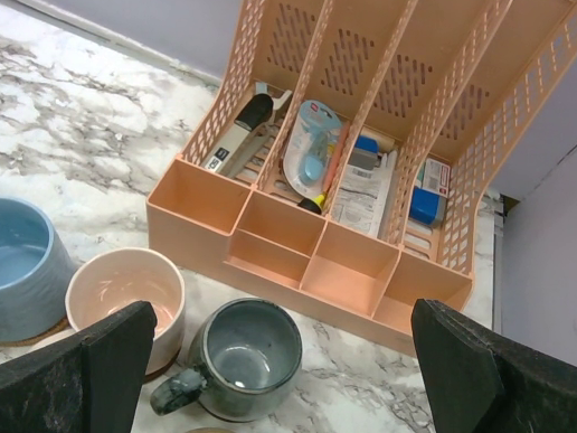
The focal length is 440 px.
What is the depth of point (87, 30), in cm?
62.3
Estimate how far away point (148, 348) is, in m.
0.142
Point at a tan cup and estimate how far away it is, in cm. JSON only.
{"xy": [123, 276], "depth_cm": 38.1}
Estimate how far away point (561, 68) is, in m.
0.432
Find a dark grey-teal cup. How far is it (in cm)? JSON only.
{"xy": [247, 349], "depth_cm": 42.7}
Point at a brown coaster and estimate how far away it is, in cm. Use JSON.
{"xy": [56, 329], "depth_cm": 39.6}
